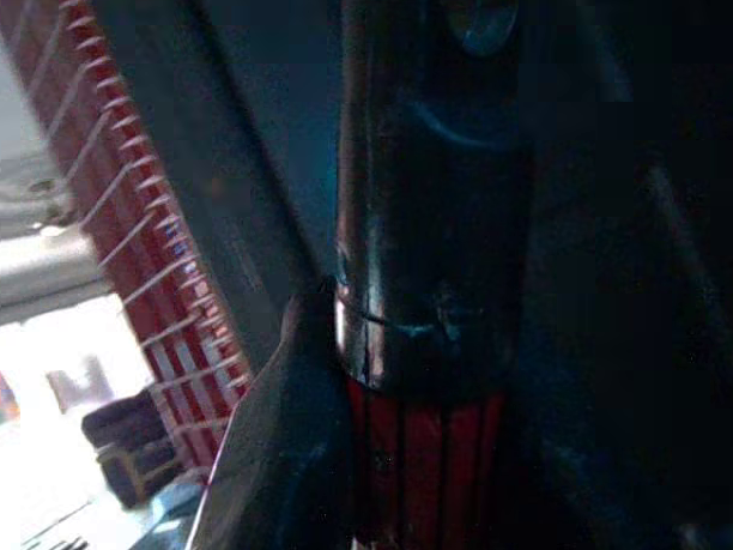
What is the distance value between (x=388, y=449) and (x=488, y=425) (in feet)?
0.042

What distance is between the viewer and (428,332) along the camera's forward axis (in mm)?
56

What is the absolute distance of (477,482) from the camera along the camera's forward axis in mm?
61

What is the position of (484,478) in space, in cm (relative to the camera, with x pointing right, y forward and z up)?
(1.5, 6.1, -2.6)

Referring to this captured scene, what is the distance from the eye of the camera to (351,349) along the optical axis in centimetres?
6.1

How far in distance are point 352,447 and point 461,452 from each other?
0.013 m

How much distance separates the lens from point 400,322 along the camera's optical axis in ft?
0.185

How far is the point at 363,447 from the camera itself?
0.063 m

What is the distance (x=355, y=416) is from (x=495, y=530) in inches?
0.87

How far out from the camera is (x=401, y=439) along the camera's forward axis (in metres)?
0.060

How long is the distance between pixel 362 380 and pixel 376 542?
0.024 meters

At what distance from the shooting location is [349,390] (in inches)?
2.47

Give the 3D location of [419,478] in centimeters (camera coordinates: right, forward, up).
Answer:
(0.7, 6.1, -2.6)

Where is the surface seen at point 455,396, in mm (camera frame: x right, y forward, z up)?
(11, 58, -14)

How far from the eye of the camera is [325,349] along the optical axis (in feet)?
0.220

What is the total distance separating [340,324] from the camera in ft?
0.203
